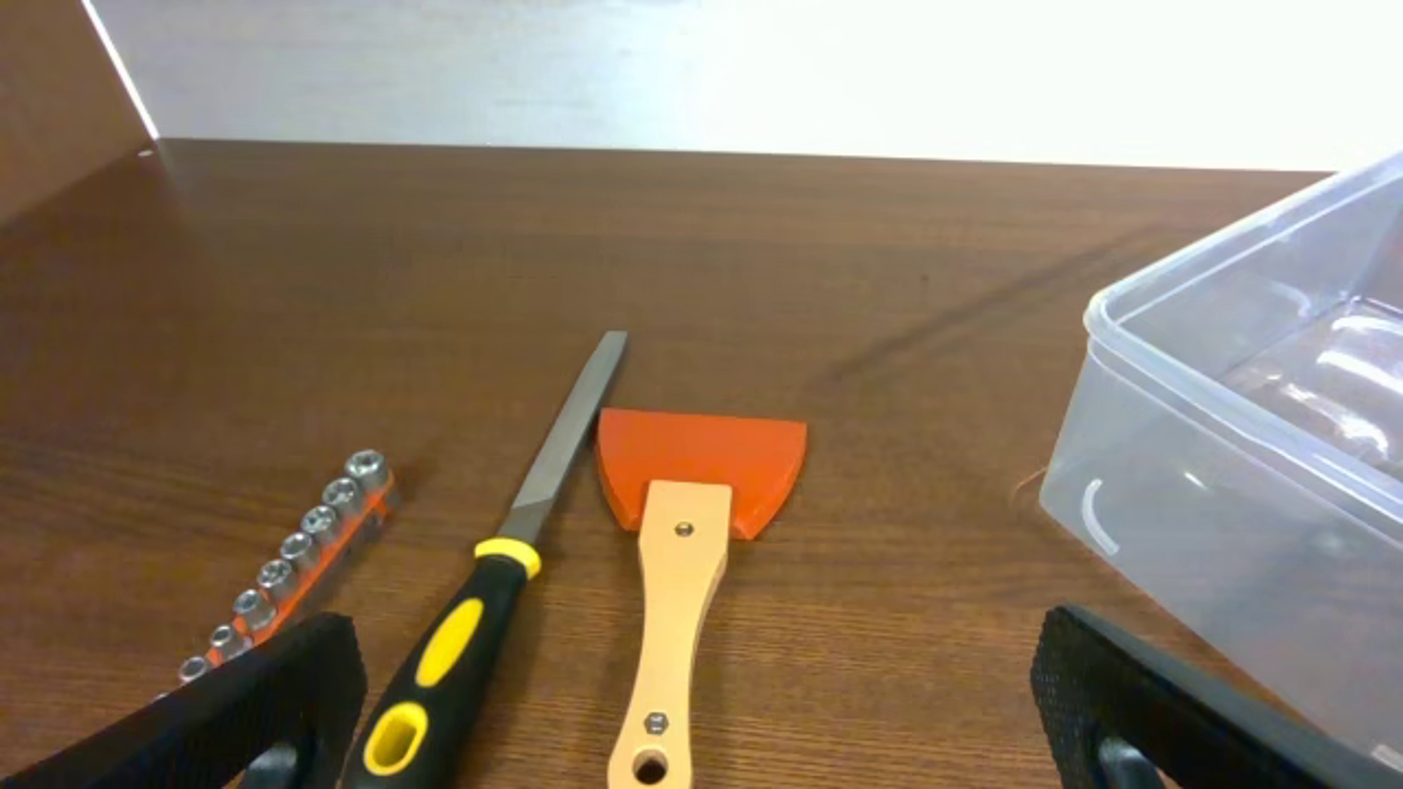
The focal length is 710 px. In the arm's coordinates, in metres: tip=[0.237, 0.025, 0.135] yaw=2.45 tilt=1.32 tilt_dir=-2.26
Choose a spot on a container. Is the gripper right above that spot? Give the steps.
Container: pixel (1224, 483)
Spot straight below the gripper: below the image
Gap right in the image ~ 0.167 m
Gap up in the image ~ 0.103 m
Image right, in the arm's axes = (cos(yaw), sin(yaw)) = (cos(2.45), sin(2.45)) = (-0.770, 0.638)
Image up, in the arm's axes = (-sin(yaw), cos(yaw)) = (-0.638, -0.770)
Move = gap right * image right + gap up * image up = 0.167 * (-0.770, 0.638) + 0.103 * (-0.638, -0.770) = (-0.194, 0.027) m
Goal = tip + move = (0.237, 0.025) + (-0.194, 0.027) = (0.043, 0.052) m
Length of the move = sqrt((-0.194)**2 + 0.027**2) = 0.196 m
Lined up (within 0.02 m)? 0.196 >= 0.02, so no
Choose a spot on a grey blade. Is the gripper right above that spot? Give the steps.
Grey blade: pixel (573, 426)
Spot straight below the gripper: below the image
Gap right in the image ~ -0.062 m
Gap up in the image ~ 0.198 m
Image right, in the arm's axes = (cos(yaw), sin(yaw)) = (cos(2.45), sin(2.45)) = (-0.770, 0.638)
Image up, in the arm's axes = (-sin(yaw), cos(yaw)) = (-0.638, -0.770)
Move = gap right * image right + gap up * image up = -0.062 * (-0.770, 0.638) + 0.198 * (-0.638, -0.770) = (-0.079, -0.192) m
Goal = tip + move = (0.237, 0.025) + (-0.079, -0.192) = (0.158, -0.167) m
Length of the move = sqrt((-0.079)**2 + (-0.192)**2) = 0.208 m
Lined up (within 0.02 m)? 0.208 >= 0.02, so no
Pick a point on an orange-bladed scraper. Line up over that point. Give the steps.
Orange-bladed scraper: pixel (698, 472)
Spot straight below the gripper: below the image
Gap right in the image ~ -0.002 m
Gap up in the image ~ 0.164 m
Image right, in the arm's axes = (cos(yaw), sin(yaw)) = (cos(2.45), sin(2.45)) = (-0.770, 0.638)
Image up, in the arm's axes = (-sin(yaw), cos(yaw)) = (-0.638, -0.770)
Move = gap right * image right + gap up * image up = -0.002 * (-0.770, 0.638) + 0.164 * (-0.638, -0.770) = (-0.103, -0.128) m
Goal = tip + move = (0.237, 0.025) + (-0.103, -0.128) = (0.134, -0.103) m
Length of the move = sqrt((-0.103)**2 + (-0.128)**2) = 0.164 m
Lined up to begin with (within 0.02 m)? 0.164 >= 0.02, so no
